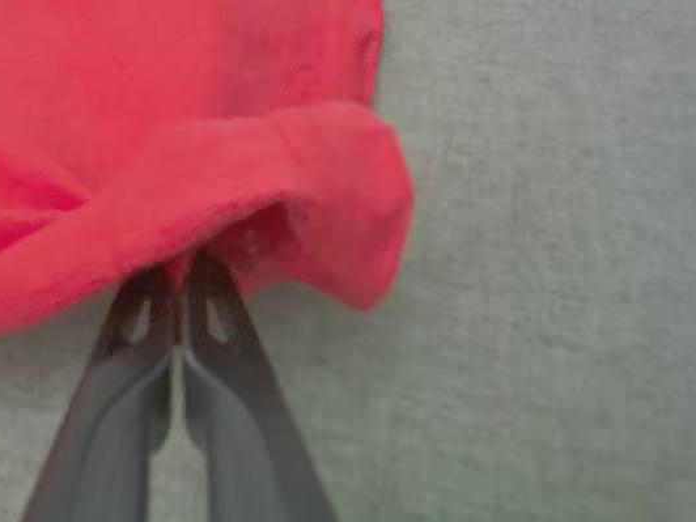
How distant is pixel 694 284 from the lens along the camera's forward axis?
15.5 cm

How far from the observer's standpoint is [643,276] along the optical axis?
0.506 ft

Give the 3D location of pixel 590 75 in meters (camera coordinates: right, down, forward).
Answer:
(0.060, -0.048, 0.182)

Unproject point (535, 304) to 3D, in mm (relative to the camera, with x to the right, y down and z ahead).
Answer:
(37, 9, 147)

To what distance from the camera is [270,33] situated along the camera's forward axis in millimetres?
163

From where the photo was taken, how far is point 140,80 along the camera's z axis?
152mm

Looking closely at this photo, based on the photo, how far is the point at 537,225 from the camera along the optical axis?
15.6cm

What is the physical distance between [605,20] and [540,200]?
0.225ft

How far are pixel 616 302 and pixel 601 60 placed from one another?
0.233ft

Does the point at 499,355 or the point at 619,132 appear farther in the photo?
the point at 619,132

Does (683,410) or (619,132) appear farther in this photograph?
(619,132)

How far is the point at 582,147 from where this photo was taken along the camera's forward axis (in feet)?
0.556

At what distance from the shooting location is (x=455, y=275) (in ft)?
0.481

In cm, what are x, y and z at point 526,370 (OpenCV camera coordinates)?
(3.3, 2.1, 14.0)

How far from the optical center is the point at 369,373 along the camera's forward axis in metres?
0.134

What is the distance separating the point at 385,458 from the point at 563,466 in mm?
32

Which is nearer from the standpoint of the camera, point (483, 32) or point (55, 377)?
point (55, 377)

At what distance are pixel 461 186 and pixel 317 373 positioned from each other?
5.7 centimetres

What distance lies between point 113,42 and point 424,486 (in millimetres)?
129

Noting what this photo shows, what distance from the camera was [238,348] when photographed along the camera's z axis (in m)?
0.082

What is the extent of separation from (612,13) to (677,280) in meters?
0.083
